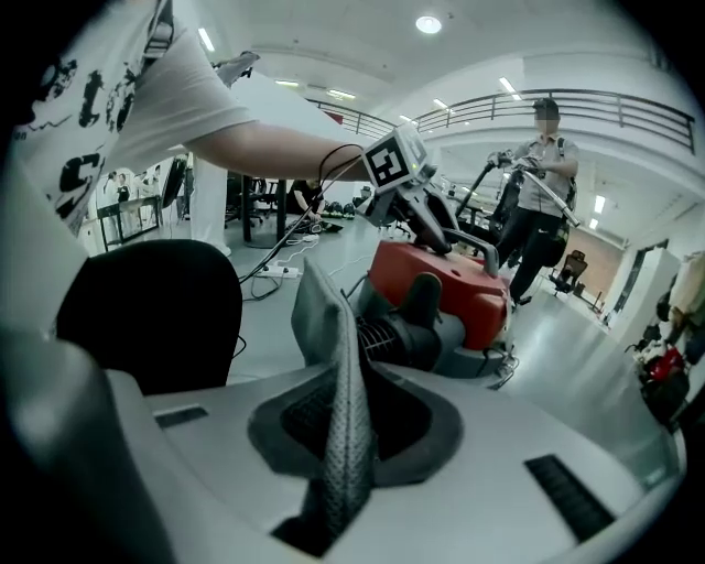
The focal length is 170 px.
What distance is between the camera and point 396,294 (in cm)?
20.2

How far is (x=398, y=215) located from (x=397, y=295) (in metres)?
0.130

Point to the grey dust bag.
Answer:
(325,321)

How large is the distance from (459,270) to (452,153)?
5.428 m

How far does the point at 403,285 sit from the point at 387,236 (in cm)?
282.8

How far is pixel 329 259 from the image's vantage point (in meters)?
1.377

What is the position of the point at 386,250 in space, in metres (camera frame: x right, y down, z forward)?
(0.037, -0.041, 0.225)

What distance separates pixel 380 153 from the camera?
188 mm

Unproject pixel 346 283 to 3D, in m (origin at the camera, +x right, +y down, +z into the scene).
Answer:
(-0.079, 0.023, 1.040)

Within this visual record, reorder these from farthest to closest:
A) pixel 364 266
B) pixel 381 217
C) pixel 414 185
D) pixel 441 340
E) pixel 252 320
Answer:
pixel 364 266 → pixel 252 320 → pixel 381 217 → pixel 414 185 → pixel 441 340

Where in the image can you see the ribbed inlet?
[389, 329]

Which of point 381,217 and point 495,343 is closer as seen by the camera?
point 495,343

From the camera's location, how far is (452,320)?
0.519 feet

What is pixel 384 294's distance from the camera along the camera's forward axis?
21.7 centimetres

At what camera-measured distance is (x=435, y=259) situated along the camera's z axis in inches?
7.66

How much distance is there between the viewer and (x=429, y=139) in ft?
11.964

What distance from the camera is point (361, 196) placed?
21.149ft

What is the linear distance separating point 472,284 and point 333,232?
238.2 centimetres

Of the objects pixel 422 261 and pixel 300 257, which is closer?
pixel 422 261
